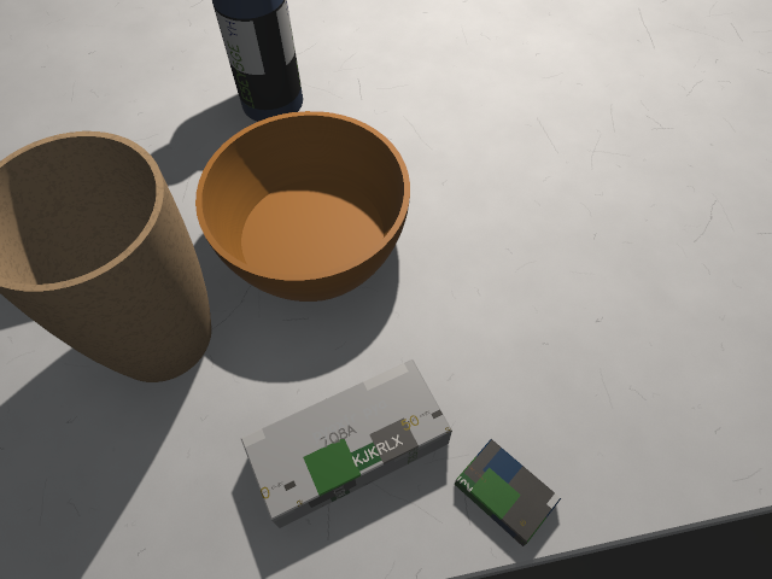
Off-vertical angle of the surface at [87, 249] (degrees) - 6°
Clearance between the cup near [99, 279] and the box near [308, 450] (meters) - 0.064 m
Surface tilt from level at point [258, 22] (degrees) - 90°
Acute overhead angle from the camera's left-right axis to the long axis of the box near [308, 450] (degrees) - 26°
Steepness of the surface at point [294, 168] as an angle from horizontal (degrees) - 67°
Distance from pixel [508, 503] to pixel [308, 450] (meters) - 0.116 m
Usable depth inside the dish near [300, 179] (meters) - 0.052 m
